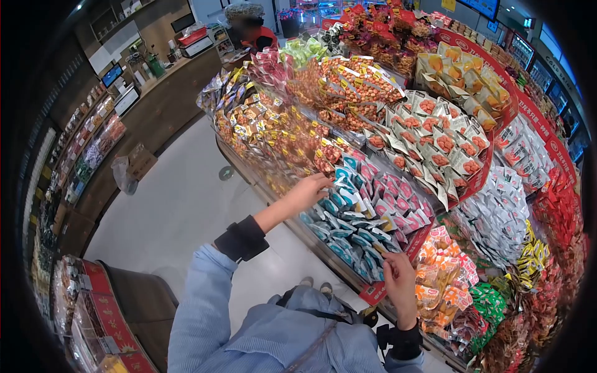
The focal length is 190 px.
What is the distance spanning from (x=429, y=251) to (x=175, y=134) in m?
2.542

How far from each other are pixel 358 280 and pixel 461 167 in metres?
0.500

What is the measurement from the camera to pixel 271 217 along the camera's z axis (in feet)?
1.263

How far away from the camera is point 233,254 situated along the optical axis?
0.363 m

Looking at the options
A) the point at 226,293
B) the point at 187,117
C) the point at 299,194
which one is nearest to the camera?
the point at 226,293

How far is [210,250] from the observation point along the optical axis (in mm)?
327

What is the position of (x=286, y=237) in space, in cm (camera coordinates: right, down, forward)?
(-12.5, 33.2, 132.5)

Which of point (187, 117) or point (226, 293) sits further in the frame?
point (187, 117)

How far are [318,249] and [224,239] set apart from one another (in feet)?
1.373

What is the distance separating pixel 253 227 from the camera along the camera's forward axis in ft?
1.236

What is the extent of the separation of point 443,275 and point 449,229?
0.142 metres

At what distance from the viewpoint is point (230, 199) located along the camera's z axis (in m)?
1.656

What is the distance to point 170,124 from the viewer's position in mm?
1699

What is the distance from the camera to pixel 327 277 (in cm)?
129.5

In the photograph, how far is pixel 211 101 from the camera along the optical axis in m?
0.727

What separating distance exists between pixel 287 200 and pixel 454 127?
488 mm

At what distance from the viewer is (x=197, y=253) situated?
325 millimetres

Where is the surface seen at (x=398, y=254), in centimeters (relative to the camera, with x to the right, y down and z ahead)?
(18.4, 12.5, 32.7)

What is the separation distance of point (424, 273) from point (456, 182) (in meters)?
0.236

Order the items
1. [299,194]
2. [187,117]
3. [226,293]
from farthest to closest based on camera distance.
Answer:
[187,117] > [299,194] > [226,293]

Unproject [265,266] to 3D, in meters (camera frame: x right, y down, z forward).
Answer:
(-0.285, 0.561, 1.324)

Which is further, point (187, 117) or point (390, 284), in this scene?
point (187, 117)
